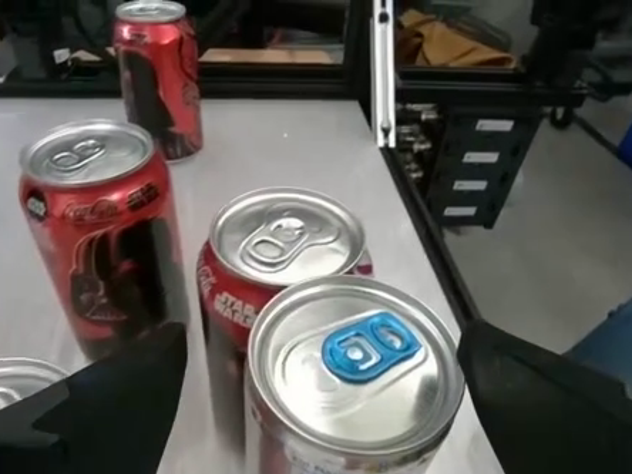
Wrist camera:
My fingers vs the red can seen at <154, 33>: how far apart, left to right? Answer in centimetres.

10.6 centimetres left

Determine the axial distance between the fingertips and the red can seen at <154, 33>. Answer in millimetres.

287 millimetres

